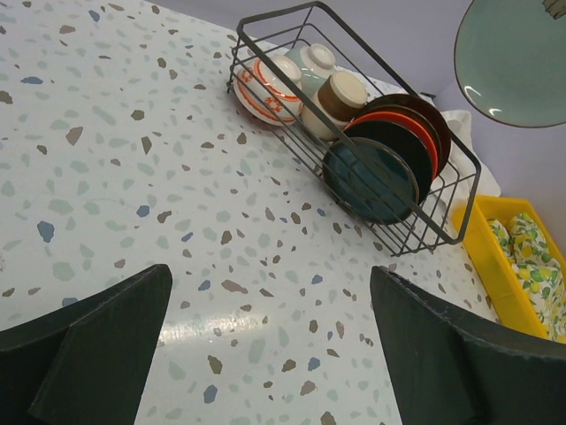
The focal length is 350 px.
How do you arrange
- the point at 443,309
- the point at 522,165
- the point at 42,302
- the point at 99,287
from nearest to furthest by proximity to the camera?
the point at 443,309 → the point at 42,302 → the point at 99,287 → the point at 522,165

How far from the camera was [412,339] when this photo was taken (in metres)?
0.10

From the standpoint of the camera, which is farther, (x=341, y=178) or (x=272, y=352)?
(x=341, y=178)

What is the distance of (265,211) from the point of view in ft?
1.49

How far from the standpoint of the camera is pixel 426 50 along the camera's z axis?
816 millimetres

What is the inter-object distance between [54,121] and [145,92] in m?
0.12

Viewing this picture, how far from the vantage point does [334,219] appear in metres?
0.51

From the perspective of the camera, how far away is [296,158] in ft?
1.75

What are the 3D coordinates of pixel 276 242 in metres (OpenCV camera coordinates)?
(-0.016, 0.034, 0.439)

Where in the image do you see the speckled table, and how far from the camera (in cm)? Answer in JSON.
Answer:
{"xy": [133, 177], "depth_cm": 38.2}

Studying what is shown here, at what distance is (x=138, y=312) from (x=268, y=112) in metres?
0.41

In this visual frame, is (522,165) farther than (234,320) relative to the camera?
Yes

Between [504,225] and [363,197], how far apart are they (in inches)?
18.34

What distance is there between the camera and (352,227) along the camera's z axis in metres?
0.52

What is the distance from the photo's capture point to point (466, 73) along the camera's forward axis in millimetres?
473

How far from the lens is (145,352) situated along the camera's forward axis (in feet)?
0.40

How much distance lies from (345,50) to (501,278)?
1.813 feet

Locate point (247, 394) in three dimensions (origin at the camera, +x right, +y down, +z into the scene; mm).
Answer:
(-40, 174, 333)
